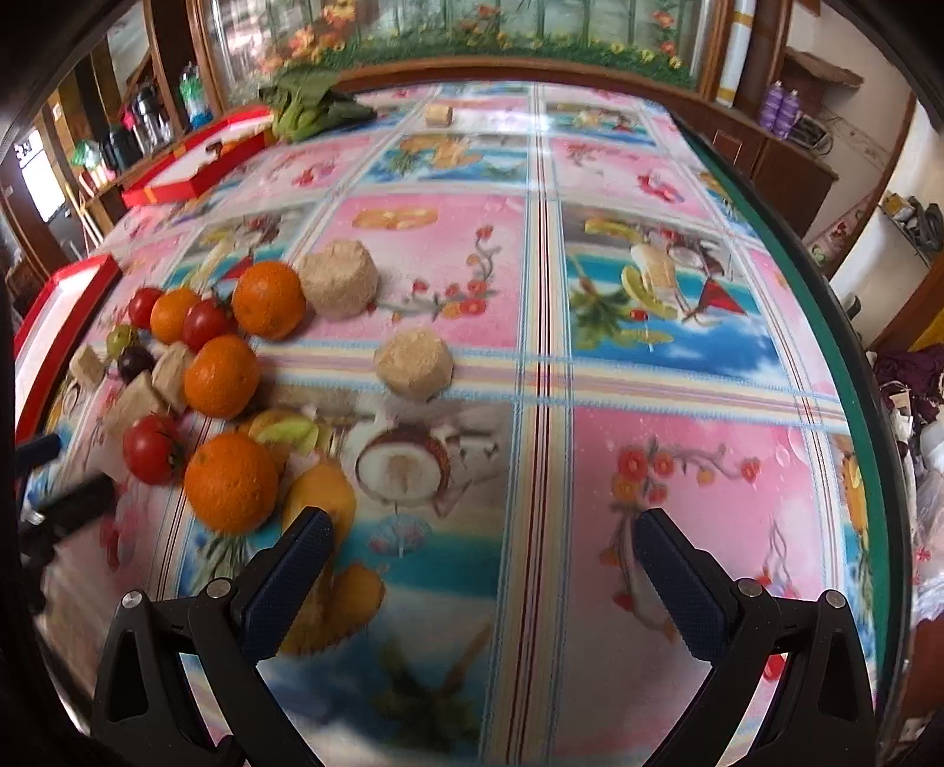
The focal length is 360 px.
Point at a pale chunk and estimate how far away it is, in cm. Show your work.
Location: (414, 363)
Edges: (393, 336), (437, 393)
Size in pixels = sqrt((437 - 393)**2 + (393 - 336)**2) = 72 px
Actual size ~ 2.6 cm
Distance = focal length * actual size / size in pixels = 360 * 2.6 / 72 = 13.0 cm
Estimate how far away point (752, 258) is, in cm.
19.0
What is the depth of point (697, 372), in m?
0.141
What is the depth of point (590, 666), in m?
0.087
